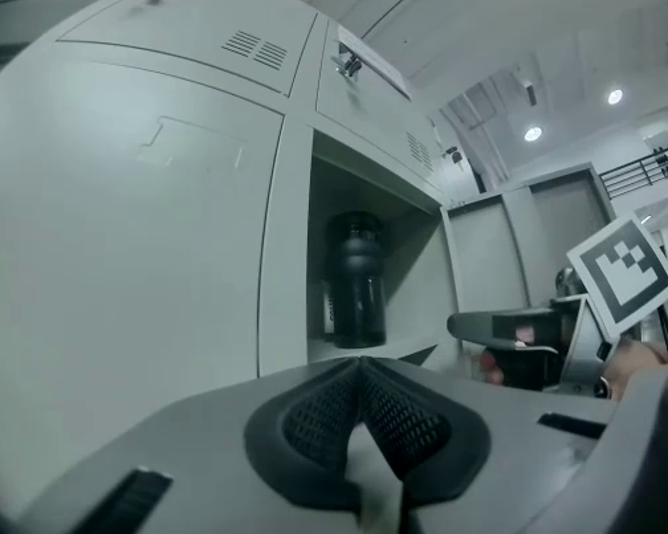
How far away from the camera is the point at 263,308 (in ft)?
0.375

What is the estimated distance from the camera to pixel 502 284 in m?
0.232

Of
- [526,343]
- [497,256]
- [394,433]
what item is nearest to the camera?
[394,433]

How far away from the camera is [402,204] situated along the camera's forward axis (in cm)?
35.7

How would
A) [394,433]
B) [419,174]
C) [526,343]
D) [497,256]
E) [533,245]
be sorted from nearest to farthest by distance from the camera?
[394,433] → [526,343] → [533,245] → [497,256] → [419,174]

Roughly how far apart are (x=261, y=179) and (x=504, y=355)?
0.225 meters

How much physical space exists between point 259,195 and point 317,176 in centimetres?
15.5

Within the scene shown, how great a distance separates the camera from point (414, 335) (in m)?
0.351

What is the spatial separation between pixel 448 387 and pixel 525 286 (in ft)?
0.847

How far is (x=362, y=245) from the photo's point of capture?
10.35 inches

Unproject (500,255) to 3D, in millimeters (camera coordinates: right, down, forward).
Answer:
(247, -17, 239)

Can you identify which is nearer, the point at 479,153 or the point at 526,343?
the point at 526,343

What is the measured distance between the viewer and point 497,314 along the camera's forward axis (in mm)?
115

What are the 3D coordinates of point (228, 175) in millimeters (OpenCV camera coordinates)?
(-69, -58, 116)

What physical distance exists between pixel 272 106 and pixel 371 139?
0.426ft

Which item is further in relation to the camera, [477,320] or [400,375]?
[477,320]

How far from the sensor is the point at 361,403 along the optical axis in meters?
0.102

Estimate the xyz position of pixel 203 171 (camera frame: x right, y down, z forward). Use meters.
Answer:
(-0.082, -0.058, 0.108)

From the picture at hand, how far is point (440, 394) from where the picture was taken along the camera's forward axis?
2.47 inches

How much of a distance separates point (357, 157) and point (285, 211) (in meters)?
0.124

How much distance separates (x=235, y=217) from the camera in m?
0.115

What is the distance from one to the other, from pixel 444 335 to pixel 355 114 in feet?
1.190
